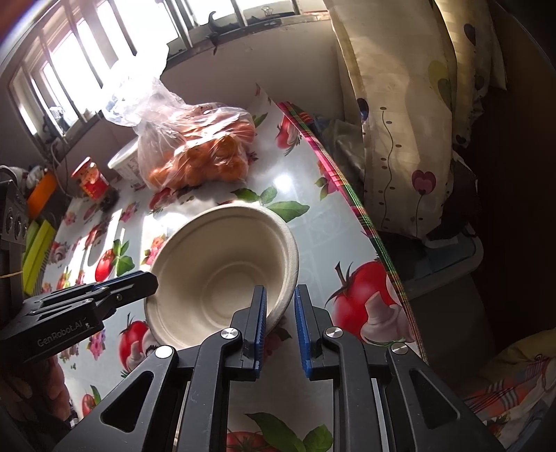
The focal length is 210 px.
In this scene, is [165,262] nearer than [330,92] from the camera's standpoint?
Yes

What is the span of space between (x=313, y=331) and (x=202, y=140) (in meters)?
0.283

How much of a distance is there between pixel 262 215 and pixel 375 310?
0.115 metres

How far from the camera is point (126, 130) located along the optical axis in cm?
45.9

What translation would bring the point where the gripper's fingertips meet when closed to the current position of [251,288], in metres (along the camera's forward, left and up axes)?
(0.053, 0.024, -0.009)

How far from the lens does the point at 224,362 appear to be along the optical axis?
0.066 m

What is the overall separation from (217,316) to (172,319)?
0.041 metres

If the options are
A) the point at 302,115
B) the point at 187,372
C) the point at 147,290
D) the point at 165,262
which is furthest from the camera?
the point at 302,115

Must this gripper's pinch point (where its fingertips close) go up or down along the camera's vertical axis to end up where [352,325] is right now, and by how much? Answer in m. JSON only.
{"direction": "down", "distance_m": 0.031}

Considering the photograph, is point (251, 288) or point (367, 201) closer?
point (251, 288)

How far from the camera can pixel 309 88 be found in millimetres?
449

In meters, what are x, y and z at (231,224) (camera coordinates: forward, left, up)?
(0.186, 0.041, 0.010)

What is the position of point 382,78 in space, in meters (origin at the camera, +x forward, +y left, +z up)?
(0.217, -0.150, 0.227)

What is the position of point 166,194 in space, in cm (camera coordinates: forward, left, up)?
(33.3, 19.3, 7.2)

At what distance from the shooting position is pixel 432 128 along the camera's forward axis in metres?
0.216

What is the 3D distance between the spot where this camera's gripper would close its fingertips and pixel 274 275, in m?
0.043

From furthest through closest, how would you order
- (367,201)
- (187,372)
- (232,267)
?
(367,201) > (232,267) > (187,372)

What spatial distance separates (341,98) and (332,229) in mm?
476

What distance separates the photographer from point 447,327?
1.713 ft

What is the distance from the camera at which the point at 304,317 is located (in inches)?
3.57

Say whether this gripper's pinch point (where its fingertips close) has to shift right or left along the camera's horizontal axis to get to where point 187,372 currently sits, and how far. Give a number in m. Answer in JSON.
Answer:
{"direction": "left", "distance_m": 0.034}

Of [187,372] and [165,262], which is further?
[165,262]

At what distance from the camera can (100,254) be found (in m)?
0.301

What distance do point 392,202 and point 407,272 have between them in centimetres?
22.3

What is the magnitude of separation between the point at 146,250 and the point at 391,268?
0.298m

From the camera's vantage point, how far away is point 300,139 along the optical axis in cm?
25.6

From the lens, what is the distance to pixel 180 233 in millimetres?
183
